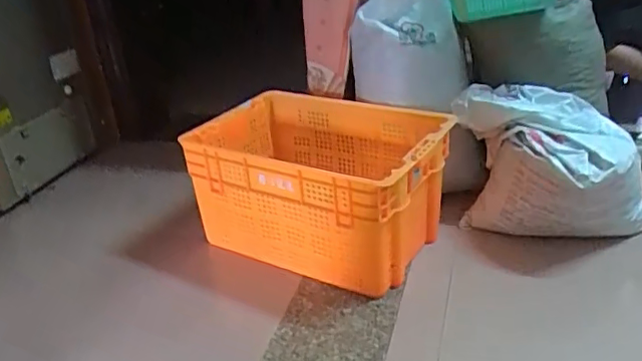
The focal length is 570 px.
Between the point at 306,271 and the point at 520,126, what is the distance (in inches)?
26.17

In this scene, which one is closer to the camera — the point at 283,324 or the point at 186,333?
the point at 283,324

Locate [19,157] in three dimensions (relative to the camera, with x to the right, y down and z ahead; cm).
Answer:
(-95.1, -7.1, 179.5)

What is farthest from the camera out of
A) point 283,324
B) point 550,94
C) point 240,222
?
point 550,94

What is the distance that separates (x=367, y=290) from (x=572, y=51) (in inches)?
33.67

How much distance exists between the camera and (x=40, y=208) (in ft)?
5.849

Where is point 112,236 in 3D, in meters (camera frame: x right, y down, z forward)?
(-0.628, 0.168, 1.717)

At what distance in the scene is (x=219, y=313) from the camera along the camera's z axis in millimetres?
1566

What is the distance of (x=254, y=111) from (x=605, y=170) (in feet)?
2.928

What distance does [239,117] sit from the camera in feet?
5.098

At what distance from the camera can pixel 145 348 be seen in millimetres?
1645

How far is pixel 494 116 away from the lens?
1.478m

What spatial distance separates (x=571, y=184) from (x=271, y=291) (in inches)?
30.75

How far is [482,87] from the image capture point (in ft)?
4.954

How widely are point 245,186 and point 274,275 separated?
26.5 cm

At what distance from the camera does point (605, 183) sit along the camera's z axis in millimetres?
1329

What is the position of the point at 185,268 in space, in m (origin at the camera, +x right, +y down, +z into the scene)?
(-0.384, 0.248, 1.605)

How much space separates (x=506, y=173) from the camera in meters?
1.419

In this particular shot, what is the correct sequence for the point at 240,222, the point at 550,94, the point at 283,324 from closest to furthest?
the point at 283,324
the point at 240,222
the point at 550,94

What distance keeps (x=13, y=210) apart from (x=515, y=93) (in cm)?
153.7

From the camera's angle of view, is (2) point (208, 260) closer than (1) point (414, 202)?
No

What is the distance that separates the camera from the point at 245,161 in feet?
4.233
